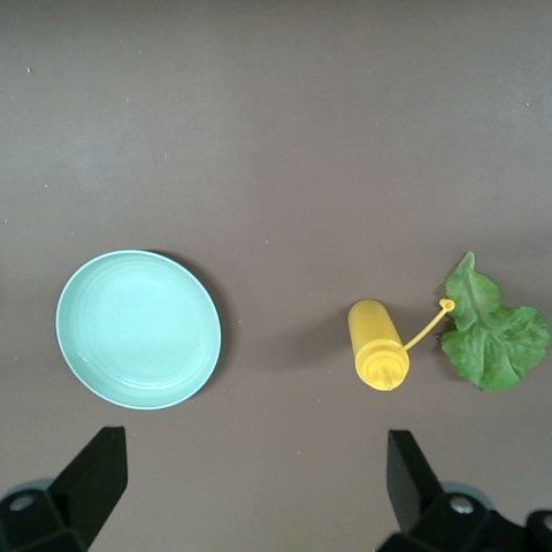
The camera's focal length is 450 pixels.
If you stood opposite the camera facing the lens, which side is the leaf on, left or right?
(A) right
(B) left
Answer: (B)
If a wipe transition reveals the image starting from the right edge, is the gripper revealed after or before the leaf?
(A) after
(B) before
Answer: (A)
